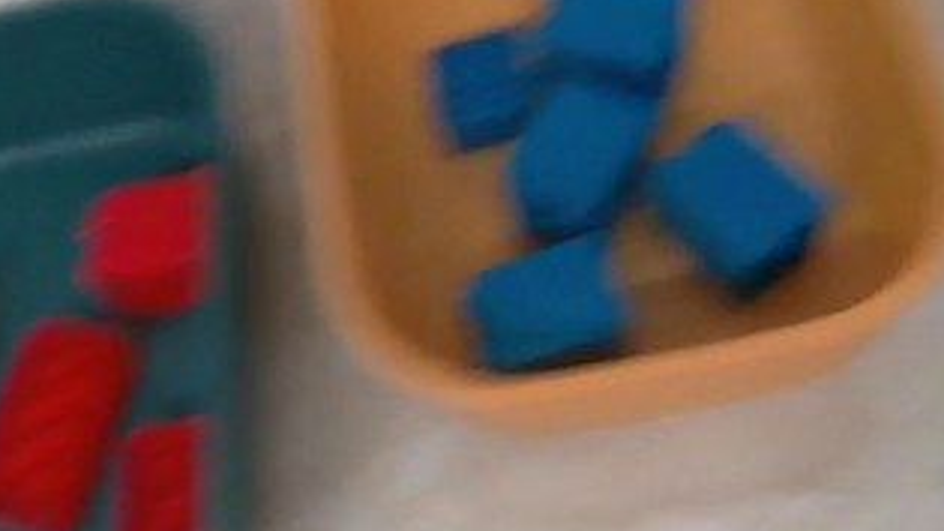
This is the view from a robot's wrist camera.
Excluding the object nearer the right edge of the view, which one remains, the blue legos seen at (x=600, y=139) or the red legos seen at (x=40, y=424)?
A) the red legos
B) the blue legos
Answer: A
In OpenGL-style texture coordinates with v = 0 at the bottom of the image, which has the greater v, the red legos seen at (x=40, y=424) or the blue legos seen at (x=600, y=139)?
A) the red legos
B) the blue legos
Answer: B
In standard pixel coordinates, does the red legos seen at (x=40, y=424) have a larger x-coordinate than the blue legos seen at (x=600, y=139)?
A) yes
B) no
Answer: B
